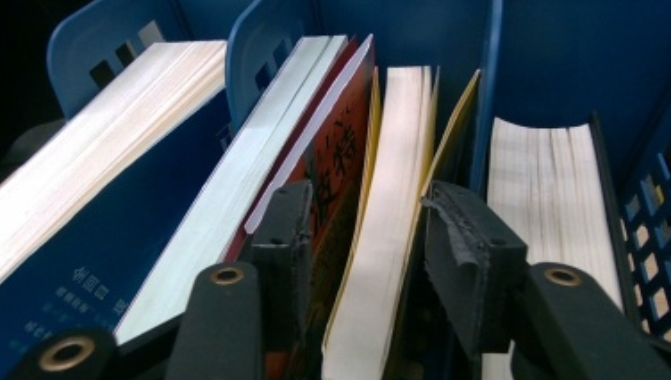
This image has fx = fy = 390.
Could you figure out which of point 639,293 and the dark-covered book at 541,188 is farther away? Point 639,293 is further away.
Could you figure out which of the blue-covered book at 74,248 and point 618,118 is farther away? Point 618,118 is further away.
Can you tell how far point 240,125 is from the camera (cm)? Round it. Estimated at 14 cm.
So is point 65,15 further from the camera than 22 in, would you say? Yes.
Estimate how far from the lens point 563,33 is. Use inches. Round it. 6 in or so.
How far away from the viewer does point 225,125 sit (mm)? Roughly 171 mm from the viewpoint.
